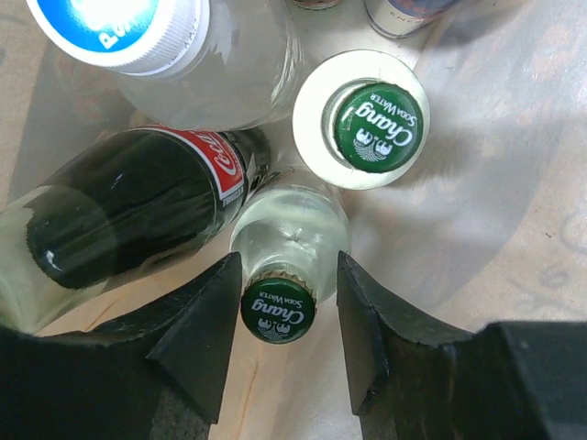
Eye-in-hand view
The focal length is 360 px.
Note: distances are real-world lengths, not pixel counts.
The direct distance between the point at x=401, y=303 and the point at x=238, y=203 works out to 94 mm.
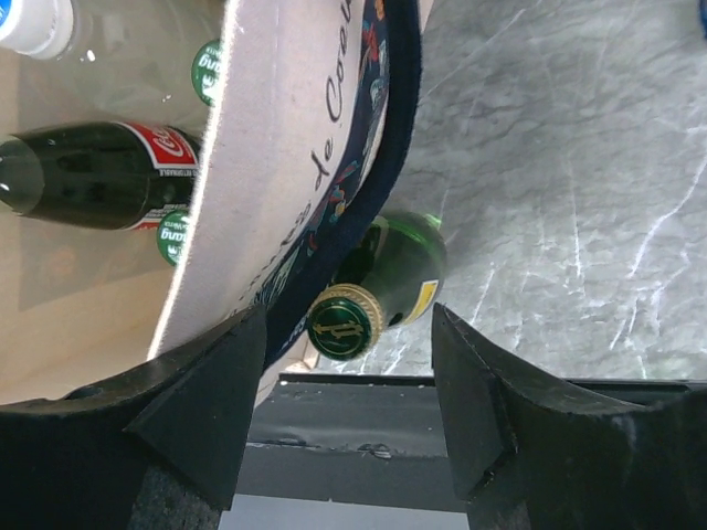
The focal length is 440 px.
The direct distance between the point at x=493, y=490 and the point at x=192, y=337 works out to 81 mm.
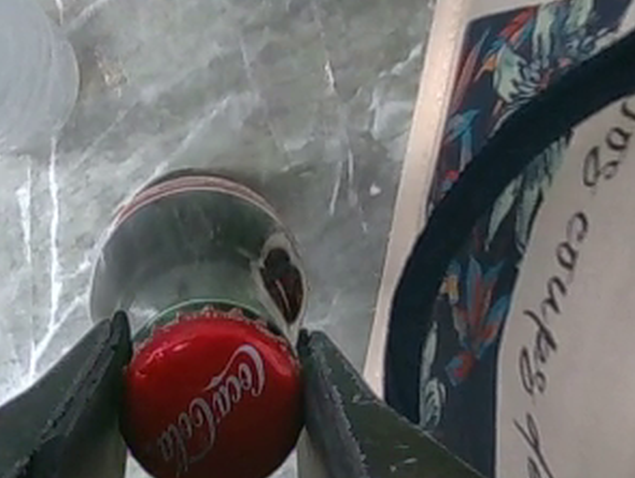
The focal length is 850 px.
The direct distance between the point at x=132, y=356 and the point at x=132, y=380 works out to 8 mm.
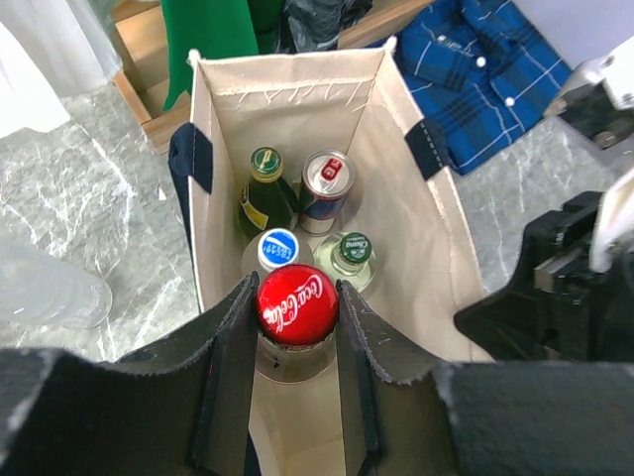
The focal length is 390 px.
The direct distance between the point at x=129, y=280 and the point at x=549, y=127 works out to 641 mm.
